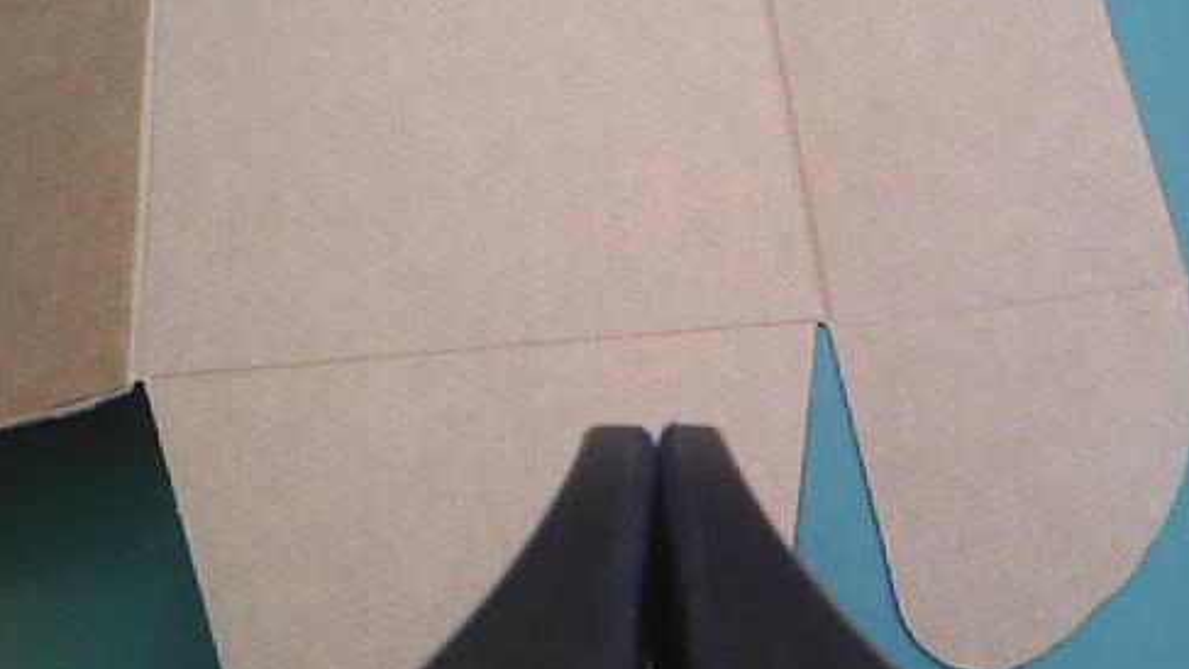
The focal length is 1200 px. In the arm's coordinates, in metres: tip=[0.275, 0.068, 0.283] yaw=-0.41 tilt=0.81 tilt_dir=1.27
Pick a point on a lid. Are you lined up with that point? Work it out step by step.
Lid: at (474, 572)
Going straight down, the gripper lands at: (722, 661)
Gap right in the picture ≈ -0.058 m
Gap up in the picture ≈ 0.017 m
Picture right, in the arm's axes = (cos(yaw), sin(yaw)) = (cos(-0.41), sin(-0.41)) = (0.917, -0.399)
Picture up, in the arm's axes = (-sin(yaw), cos(yaw)) = (0.399, 0.917)
Move = gap right × picture right + gap up × picture up = -0.058 × (0.917, -0.399) + 0.017 × (0.399, 0.917) = (-0.046, 0.039) m
Target = tip + move = (0.275, 0.068) + (-0.046, 0.039) = (0.229, 0.107) m
Distance to move = √((-0.046)² + 0.039²) = 0.060 m
Lined up (within 0.02 m)? 0.060 ≥ 0.02, so no
